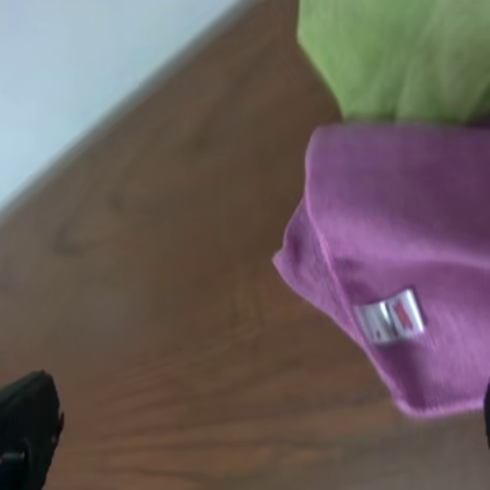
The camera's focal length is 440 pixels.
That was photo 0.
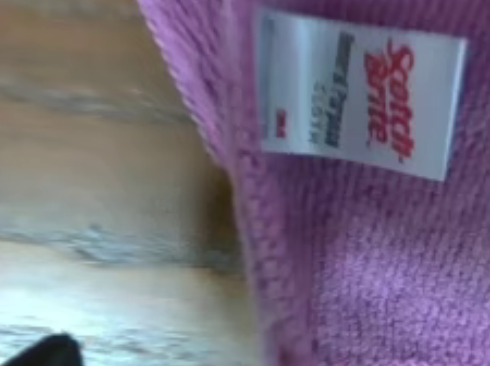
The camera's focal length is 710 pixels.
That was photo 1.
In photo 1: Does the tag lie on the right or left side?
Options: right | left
right
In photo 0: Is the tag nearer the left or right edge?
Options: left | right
right
